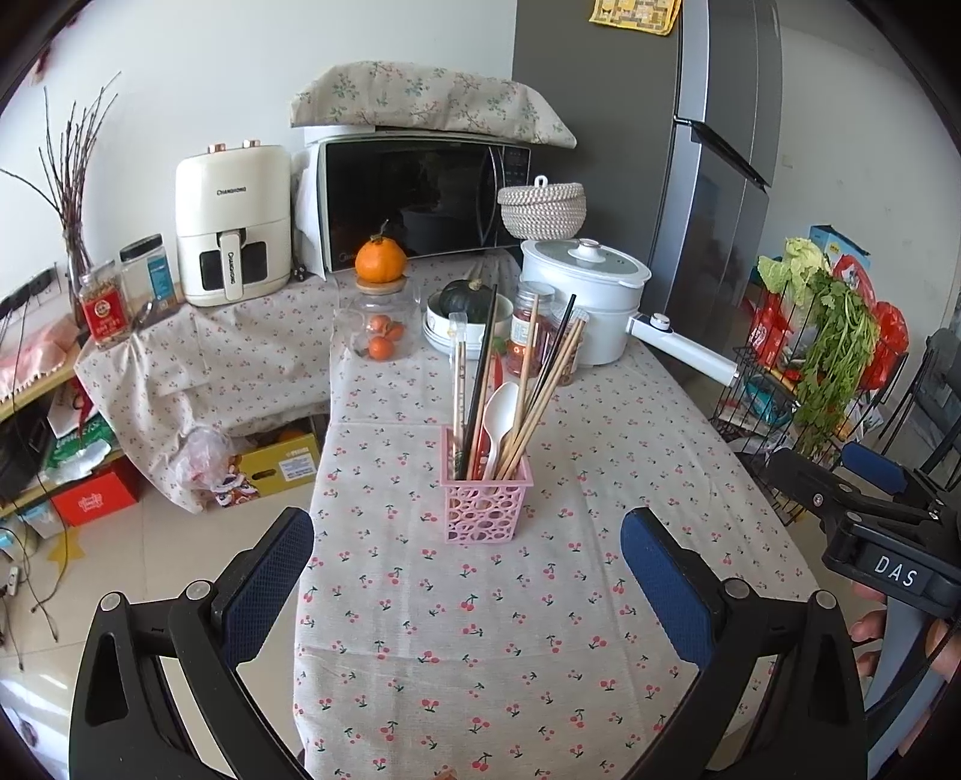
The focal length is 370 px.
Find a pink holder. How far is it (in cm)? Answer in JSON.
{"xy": [482, 513], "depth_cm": 32.9}
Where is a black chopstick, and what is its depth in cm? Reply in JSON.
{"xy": [478, 383], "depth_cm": 33.9}
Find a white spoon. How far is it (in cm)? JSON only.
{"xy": [498, 413], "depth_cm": 34.0}
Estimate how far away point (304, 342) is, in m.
0.682
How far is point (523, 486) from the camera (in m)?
0.309
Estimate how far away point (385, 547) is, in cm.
34.8
